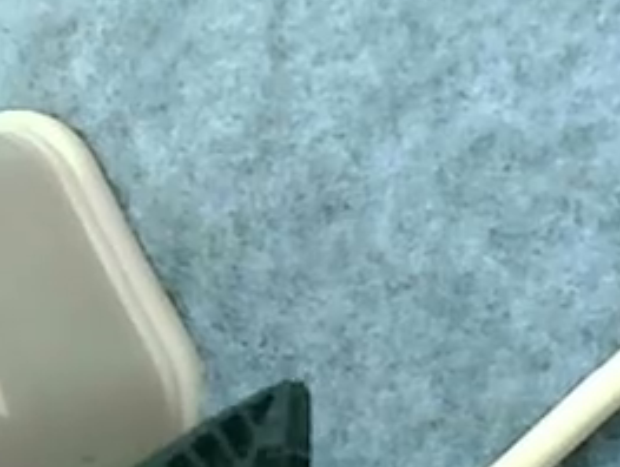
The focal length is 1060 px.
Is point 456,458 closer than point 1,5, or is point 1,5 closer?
point 456,458

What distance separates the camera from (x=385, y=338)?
0.528 feet

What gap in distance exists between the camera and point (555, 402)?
0.150 metres

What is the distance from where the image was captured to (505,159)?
152mm

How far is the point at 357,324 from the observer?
16.3cm

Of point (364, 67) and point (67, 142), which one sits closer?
point (364, 67)

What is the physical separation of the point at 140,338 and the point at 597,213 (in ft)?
0.244

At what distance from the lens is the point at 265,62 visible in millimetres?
169

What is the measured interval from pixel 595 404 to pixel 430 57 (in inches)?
2.19

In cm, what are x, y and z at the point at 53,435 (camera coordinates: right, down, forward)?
(-3.4, 2.7, 14.6)

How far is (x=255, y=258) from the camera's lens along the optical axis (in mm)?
170

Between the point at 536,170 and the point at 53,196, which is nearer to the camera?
the point at 536,170

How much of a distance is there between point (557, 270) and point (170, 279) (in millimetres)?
65

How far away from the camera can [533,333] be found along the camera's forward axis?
0.495 ft

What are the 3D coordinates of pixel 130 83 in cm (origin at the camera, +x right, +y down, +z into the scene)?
(-3.0, -2.5, 18.1)

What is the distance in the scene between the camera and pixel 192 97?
175mm

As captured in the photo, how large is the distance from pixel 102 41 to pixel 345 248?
57mm

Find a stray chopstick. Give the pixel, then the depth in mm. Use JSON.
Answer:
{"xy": [564, 442], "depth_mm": 143}
